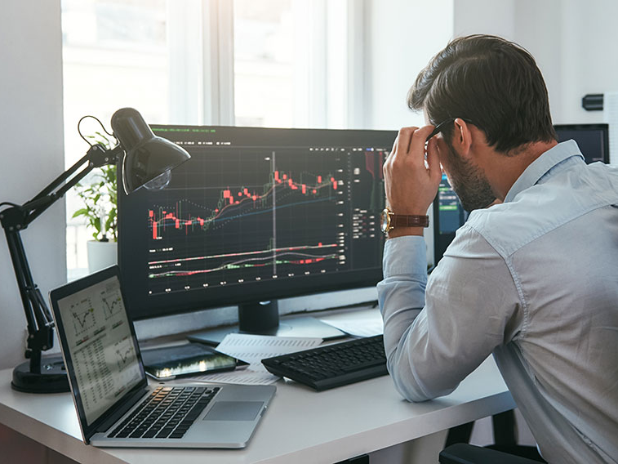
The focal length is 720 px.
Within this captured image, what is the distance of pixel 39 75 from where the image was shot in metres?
1.48

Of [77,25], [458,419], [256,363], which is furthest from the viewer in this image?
[77,25]

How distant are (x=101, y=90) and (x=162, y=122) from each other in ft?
0.63

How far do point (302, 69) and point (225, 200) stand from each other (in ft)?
3.18

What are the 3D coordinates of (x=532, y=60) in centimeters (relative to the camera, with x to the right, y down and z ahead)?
(38, -29, 123)

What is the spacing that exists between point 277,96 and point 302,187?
27.8 inches

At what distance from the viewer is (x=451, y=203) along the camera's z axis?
1992 mm

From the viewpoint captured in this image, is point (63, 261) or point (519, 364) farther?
point (63, 261)

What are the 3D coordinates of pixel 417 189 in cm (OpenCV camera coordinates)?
(20, -8, 130)

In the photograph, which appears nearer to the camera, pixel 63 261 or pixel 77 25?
pixel 63 261

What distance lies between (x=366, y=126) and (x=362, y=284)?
2.69 ft

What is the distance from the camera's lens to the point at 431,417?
1117 mm

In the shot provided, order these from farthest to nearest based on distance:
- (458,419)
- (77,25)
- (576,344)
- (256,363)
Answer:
(77,25)
(256,363)
(458,419)
(576,344)

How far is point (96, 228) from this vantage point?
1622mm

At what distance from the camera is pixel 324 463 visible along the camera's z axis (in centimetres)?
100

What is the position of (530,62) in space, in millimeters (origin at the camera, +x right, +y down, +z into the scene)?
(378, -289, 1223)

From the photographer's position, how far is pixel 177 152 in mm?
1168

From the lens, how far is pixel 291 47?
2369mm

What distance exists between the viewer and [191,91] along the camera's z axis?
6.70 feet

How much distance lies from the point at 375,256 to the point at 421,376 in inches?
28.9

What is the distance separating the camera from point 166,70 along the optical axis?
203cm

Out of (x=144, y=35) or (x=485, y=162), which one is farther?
(x=144, y=35)

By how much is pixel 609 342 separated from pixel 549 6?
1857mm
